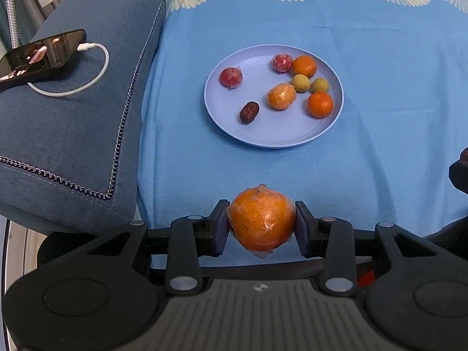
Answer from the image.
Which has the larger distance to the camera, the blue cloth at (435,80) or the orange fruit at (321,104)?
blue cloth

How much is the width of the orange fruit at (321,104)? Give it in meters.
0.036

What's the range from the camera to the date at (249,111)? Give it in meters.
0.354

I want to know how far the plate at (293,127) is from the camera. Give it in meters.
0.358

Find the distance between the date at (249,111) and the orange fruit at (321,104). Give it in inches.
3.8

